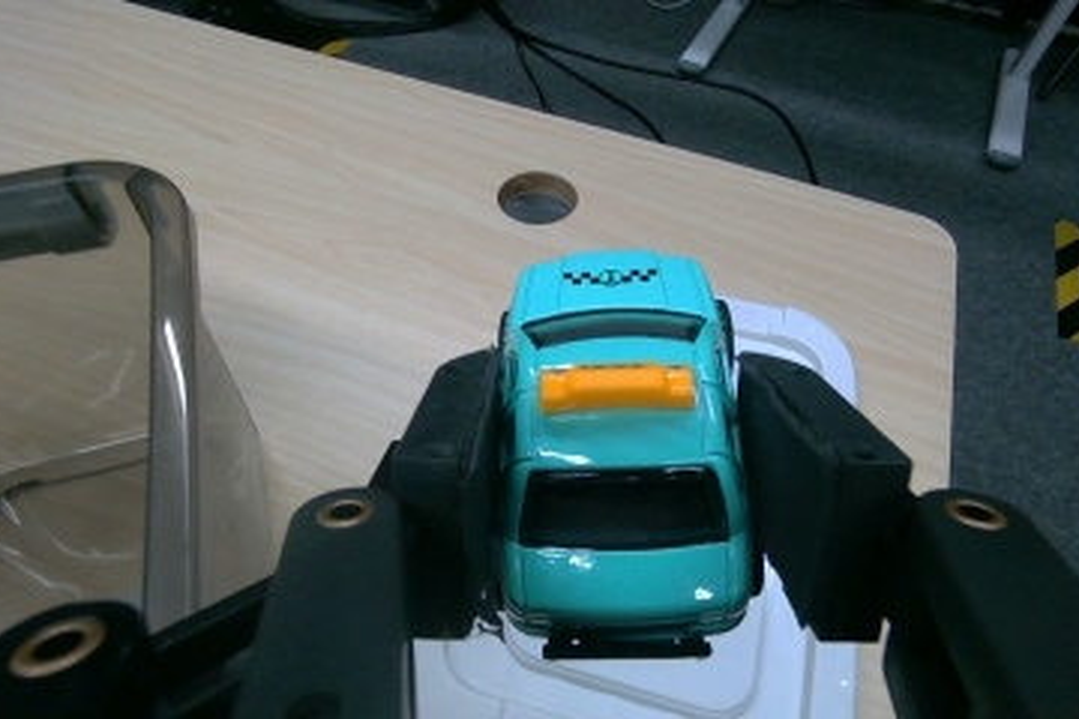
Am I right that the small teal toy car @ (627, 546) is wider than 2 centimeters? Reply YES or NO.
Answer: YES
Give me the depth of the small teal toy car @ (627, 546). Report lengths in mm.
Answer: 84 millimeters
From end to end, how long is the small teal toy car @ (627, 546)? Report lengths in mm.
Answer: 60 millimeters
